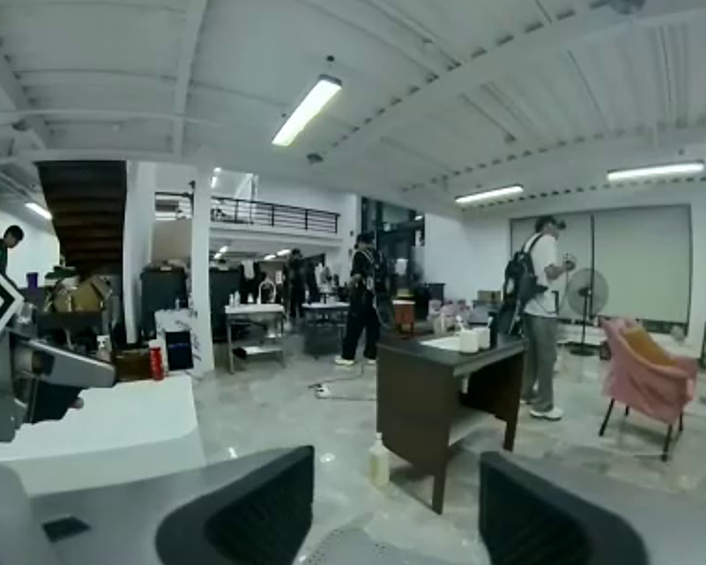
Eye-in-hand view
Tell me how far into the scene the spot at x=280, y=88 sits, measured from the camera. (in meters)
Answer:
2.453 meters
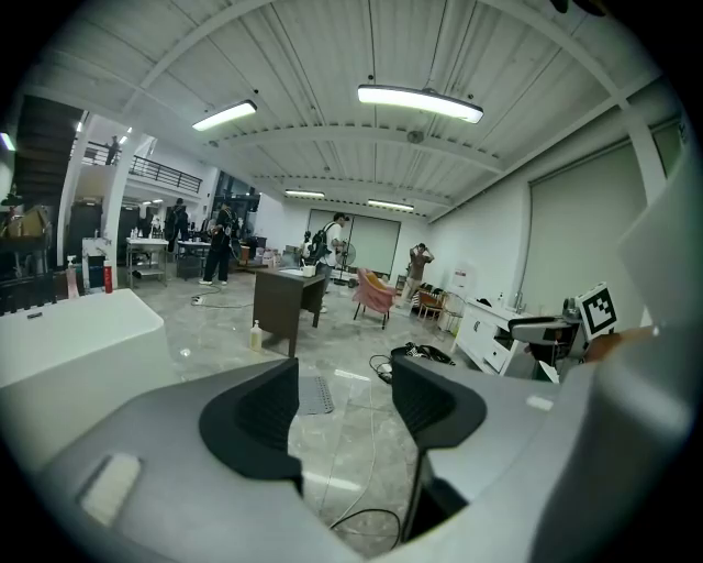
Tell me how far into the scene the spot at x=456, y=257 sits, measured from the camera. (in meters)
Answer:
3.407 meters
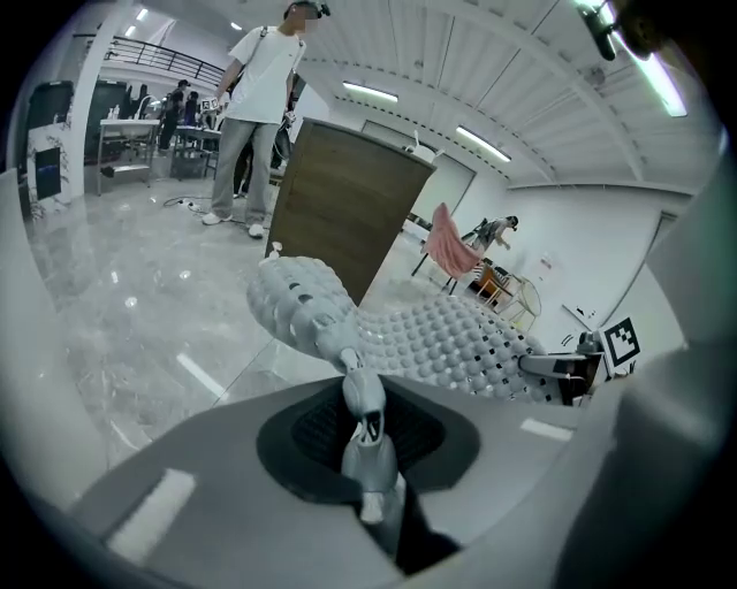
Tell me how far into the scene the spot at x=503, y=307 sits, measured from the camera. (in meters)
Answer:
2.335 meters
